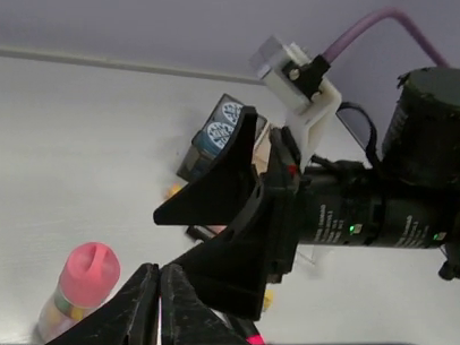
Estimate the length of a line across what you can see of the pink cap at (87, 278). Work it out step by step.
Real size ≈ 5.1 cm
Endpoints: (75, 304), (105, 245)
Apparent size = √((105 − 75)² + (304 − 245)²) = 66 px
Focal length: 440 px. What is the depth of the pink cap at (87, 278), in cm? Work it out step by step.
Distance = focal length × real size ÷ apparent size = 440 × 5.1 ÷ 66 = 34.0 cm
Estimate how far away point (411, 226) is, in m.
0.29
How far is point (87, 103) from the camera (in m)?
0.64
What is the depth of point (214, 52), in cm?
83.9
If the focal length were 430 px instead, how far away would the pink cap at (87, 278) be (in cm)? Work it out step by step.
Distance = focal length × real size ÷ apparent size = 430 × 5.1 ÷ 66 = 33.2 cm
